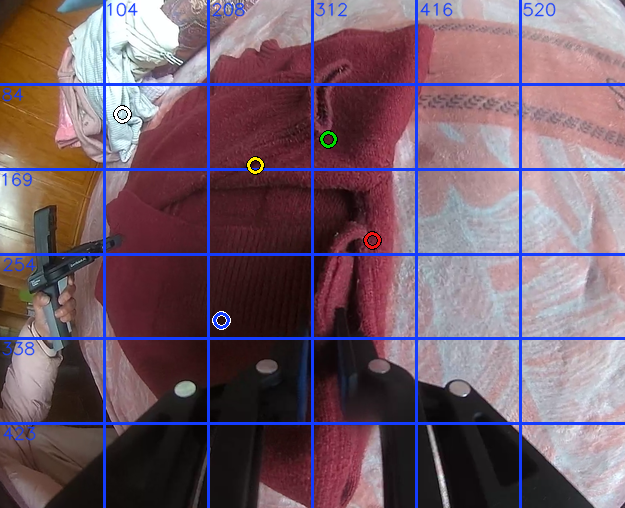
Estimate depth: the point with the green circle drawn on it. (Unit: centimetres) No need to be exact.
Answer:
15 cm.
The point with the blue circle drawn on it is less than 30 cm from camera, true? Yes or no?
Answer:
Yes.
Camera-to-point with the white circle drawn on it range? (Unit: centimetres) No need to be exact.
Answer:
39 cm.
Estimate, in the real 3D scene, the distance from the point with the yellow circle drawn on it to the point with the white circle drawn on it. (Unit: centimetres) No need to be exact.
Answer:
48 cm.
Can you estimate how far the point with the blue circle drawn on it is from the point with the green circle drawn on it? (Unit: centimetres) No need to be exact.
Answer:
15 cm.
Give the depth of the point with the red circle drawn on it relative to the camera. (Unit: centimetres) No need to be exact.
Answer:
13 cm.
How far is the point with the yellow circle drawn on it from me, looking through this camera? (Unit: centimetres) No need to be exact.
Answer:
18 cm.
